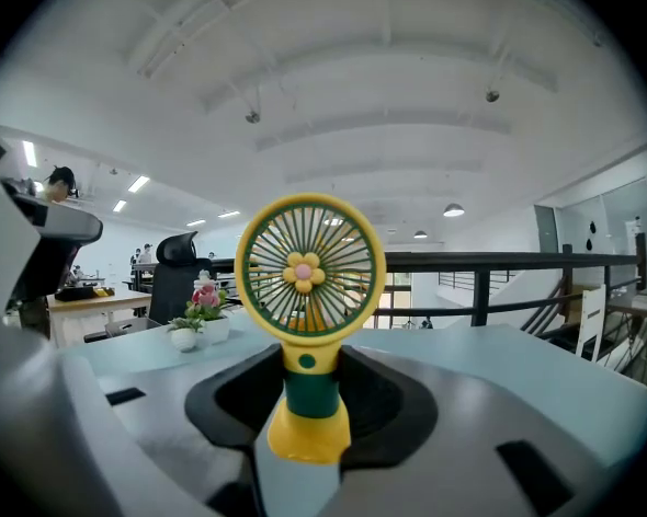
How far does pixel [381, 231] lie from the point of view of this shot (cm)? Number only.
606.1
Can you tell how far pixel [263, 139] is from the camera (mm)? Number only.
2864
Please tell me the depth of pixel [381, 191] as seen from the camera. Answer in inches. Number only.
184.2
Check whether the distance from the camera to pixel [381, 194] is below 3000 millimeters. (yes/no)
no
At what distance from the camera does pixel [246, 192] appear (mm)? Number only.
3062
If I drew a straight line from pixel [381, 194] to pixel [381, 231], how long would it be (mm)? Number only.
1592
